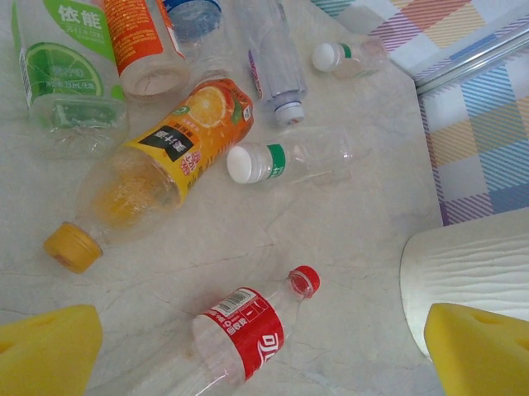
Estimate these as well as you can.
1. Told to pick the object farther left in the photo, which should the robot choose: the lime-label bottle at (67, 69) or the red-label bottle at (240, 334)?
the lime-label bottle
2. Starting a slow downward pan at the top of the picture, which would a viewer see before the other: the lime-label bottle at (67, 69) or the red-label bottle at (240, 334)?
the lime-label bottle
3. In normalised coordinates running from -1 at the right edge to +1 at the left edge, is the lime-label bottle at (67, 69)'s horizontal coordinate positive or negative?
positive
